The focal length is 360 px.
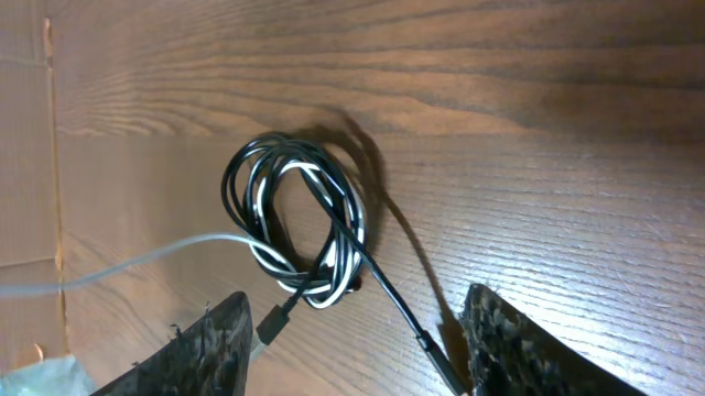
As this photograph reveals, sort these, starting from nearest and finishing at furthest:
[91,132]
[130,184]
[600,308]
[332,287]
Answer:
[600,308], [332,287], [130,184], [91,132]

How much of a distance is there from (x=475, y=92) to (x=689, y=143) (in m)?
0.082

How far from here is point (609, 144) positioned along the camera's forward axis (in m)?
0.141

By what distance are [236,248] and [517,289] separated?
0.232 m

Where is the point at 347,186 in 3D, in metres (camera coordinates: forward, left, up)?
(0.207, 0.001, 0.006)

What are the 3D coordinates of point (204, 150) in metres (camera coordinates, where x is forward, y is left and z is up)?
(0.339, 0.138, 0.044)

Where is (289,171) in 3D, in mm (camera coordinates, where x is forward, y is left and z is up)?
(264, 44, 19)

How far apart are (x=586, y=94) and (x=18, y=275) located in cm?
93.6

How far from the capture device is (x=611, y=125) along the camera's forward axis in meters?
0.140

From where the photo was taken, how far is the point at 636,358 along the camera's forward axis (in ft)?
0.460

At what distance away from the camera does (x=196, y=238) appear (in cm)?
36.0

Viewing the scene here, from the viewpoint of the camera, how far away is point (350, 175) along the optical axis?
22.7 centimetres

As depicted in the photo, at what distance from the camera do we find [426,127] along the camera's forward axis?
191 millimetres

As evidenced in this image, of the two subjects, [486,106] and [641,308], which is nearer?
[641,308]

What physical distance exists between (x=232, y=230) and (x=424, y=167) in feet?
0.639

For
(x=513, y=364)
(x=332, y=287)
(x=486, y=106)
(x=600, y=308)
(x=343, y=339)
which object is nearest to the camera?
(x=513, y=364)

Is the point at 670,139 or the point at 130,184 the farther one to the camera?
the point at 130,184

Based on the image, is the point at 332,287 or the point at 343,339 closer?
the point at 332,287

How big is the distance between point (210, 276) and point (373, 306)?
0.644 feet

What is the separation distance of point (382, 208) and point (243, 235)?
14.6 centimetres

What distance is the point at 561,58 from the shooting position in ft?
0.490

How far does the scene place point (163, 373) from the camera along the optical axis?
0.201ft

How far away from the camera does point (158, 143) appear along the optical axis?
1.326ft
